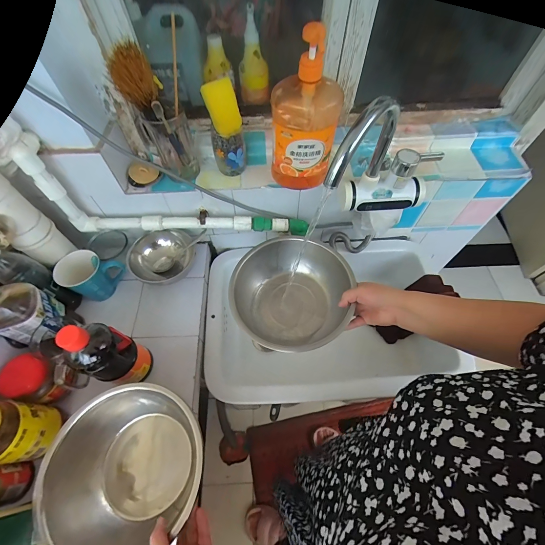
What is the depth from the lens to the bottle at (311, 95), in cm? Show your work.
Edges: (322, 23), (284, 187)
Real size across the line of sight ≈ 30.5 cm
Apparent size = √((322 - 284)² + (187 - 23)²) = 168 px
Focal length ≈ 280 px
Depth = focal length · real size / apparent size = 280 · 30.5 / 168 = 50.8 cm
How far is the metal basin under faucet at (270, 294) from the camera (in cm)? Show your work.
Edges: (228, 285), (355, 285)
Real size across the line of sight ≈ 25.5 cm
Apparent size = 355 - 228 = 127 px
Depth = focal length · real size / apparent size = 280 · 25.5 / 127 = 56.2 cm
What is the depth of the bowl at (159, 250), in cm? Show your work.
Edges: (126, 256), (194, 256)
Real size across the line of sight ≈ 17.0 cm
Apparent size = 194 - 126 = 68 px
Depth = focal length · real size / apparent size = 280 · 17.0 / 68 = 70.0 cm
